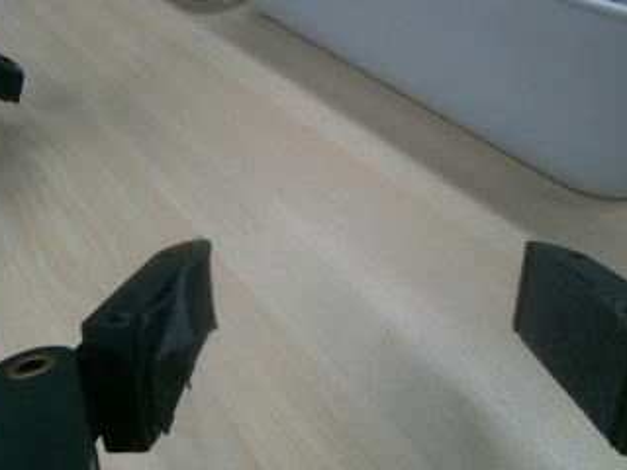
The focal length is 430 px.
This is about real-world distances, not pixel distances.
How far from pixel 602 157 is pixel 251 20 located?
0.244 metres

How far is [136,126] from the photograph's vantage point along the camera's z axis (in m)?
0.257

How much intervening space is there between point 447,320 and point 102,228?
169 millimetres

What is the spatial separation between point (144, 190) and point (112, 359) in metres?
0.175

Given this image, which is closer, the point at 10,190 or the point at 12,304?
the point at 12,304

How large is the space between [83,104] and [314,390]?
0.242 m

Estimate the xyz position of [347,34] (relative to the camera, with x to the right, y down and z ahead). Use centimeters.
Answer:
(1.9, -10.9, 23.0)

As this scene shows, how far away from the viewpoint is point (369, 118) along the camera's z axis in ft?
0.736

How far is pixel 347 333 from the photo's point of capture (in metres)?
0.161

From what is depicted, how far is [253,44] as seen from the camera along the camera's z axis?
11.23 inches

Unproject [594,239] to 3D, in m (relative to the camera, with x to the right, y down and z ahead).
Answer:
(0.110, 0.002, 0.163)

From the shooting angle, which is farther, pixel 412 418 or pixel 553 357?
pixel 412 418

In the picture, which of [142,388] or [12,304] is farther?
[12,304]

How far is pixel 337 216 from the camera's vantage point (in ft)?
0.631

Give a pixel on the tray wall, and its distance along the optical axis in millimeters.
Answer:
[520, 89], 165 millimeters

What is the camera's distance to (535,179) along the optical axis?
184mm

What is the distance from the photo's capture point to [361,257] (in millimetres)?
178

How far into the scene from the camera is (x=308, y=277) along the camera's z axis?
178 millimetres
